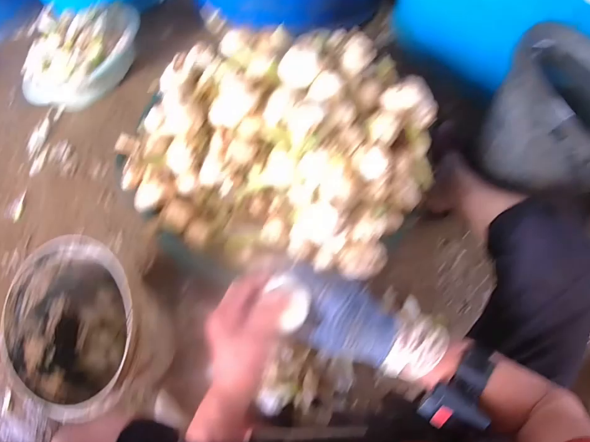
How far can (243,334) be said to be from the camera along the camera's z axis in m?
0.330

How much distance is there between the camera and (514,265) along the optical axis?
0.417 m

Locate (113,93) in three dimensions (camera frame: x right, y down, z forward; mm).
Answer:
(-469, -348, 882)

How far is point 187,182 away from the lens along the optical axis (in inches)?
21.95

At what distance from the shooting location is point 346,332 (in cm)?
34.7

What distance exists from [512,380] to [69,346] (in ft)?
2.292

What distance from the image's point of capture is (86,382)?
577 mm

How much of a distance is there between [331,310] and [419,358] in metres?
0.097

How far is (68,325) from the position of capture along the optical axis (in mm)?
609

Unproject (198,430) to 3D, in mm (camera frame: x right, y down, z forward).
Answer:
(-92, 192, 308)

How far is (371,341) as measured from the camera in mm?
350

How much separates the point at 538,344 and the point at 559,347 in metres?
0.031

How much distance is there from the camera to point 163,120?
553mm

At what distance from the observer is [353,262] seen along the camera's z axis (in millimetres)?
525

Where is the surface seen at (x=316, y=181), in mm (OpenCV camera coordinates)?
(30, -55, 532)
